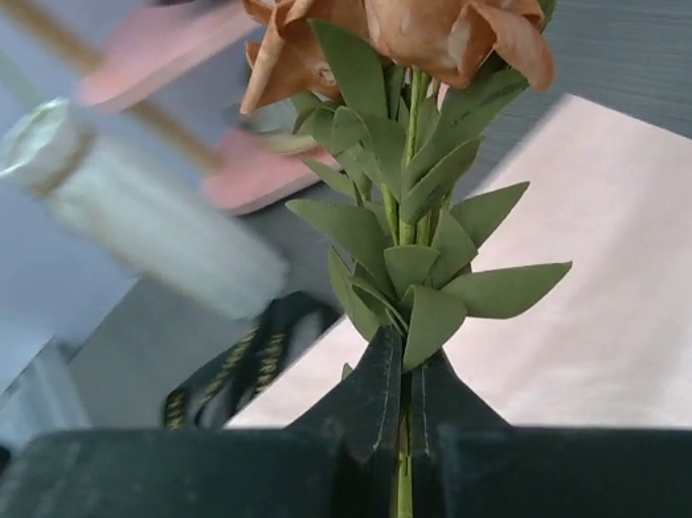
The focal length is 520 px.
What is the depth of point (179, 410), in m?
0.504
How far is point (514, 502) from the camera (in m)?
0.031
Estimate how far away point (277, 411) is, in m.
0.420
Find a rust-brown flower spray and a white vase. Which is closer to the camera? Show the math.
Rust-brown flower spray: pixel (402, 20), depth ~ 10.3 cm
White vase: pixel (151, 225), depth ~ 40.7 cm
Depths: 10.3 < 40.7
Closer to the camera: rust-brown flower spray
